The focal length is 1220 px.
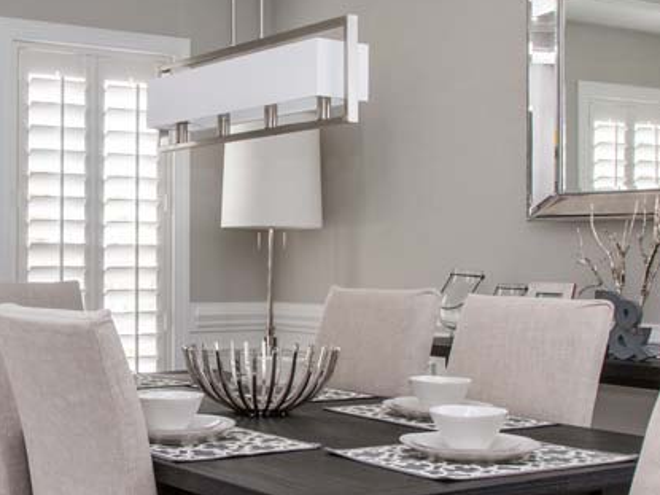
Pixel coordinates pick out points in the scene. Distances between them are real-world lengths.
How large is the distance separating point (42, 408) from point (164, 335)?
296 cm

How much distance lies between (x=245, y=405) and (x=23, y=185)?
2.28m

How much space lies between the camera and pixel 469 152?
463cm

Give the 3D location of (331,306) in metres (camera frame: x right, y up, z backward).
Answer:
(0.00, -0.19, -3.86)

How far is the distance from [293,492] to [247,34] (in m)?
3.75

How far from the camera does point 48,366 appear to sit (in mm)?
2213

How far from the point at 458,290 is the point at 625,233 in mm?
755

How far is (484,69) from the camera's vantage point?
4.58m

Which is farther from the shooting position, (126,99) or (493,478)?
(126,99)

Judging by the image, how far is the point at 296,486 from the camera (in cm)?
204

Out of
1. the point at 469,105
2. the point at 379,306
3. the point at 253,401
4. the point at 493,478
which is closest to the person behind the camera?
the point at 493,478

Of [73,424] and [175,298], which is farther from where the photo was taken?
[175,298]

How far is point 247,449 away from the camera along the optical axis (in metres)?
2.40

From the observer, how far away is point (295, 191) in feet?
16.5

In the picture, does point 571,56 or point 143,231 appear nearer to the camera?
point 571,56

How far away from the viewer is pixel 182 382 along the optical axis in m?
3.41

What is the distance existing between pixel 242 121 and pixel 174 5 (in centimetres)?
232

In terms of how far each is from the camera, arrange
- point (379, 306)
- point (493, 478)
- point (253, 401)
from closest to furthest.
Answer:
point (493, 478), point (253, 401), point (379, 306)

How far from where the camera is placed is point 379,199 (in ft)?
16.6

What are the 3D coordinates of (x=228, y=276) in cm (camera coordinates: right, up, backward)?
(-46, -13, -551)

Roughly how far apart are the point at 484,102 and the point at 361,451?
243 centimetres

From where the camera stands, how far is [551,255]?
169 inches

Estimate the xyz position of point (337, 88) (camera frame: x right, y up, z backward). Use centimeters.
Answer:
(2, 36, -280)
